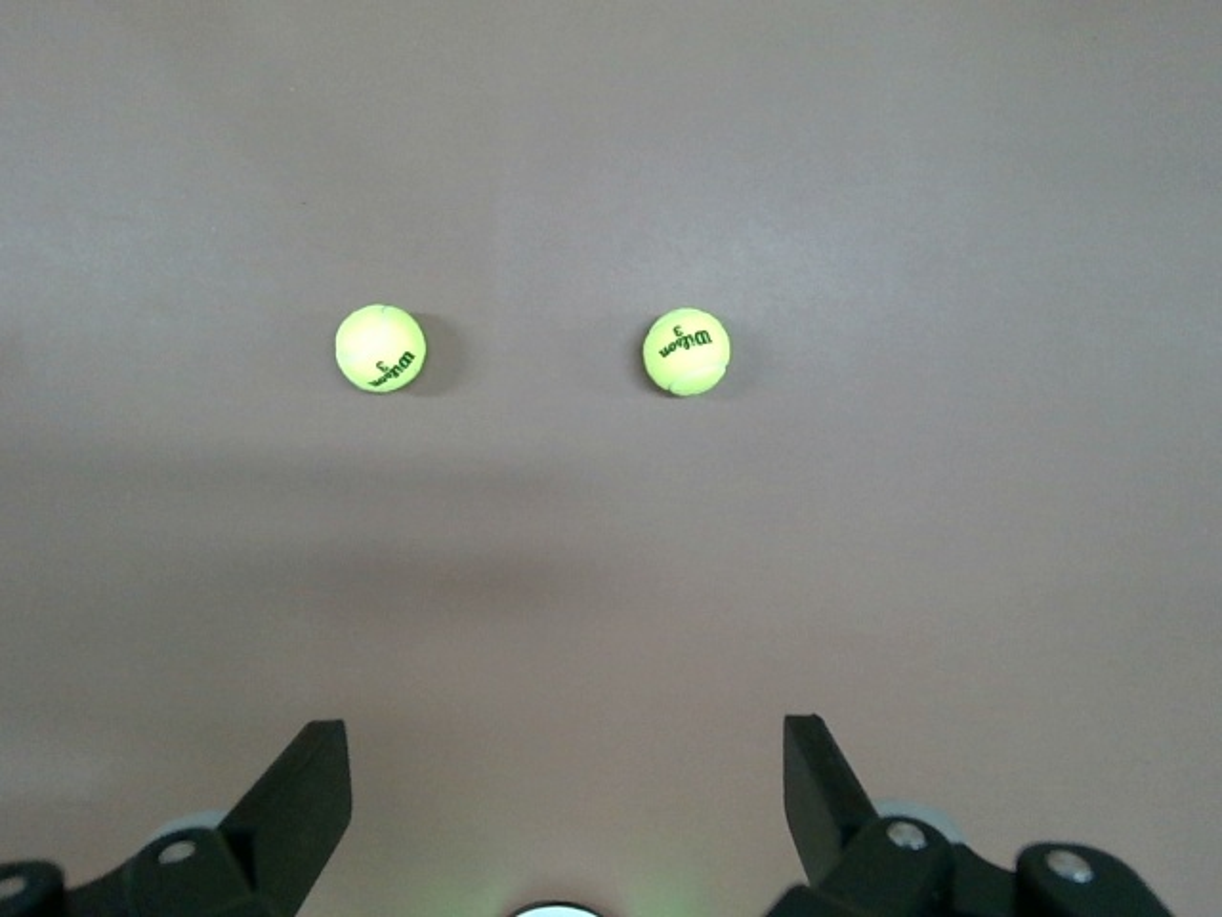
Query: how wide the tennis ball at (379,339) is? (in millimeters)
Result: approx. 65 millimeters
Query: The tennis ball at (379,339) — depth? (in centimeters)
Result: approx. 55.3 centimeters
